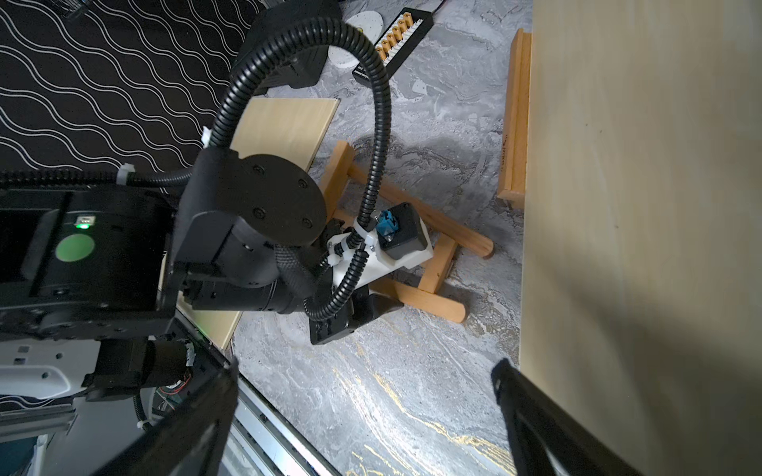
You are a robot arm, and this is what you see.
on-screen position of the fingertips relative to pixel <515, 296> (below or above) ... below
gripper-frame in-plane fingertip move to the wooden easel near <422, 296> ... right 5 cm / down 10 cm
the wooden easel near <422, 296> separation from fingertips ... 20 cm
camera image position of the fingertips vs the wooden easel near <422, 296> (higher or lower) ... lower
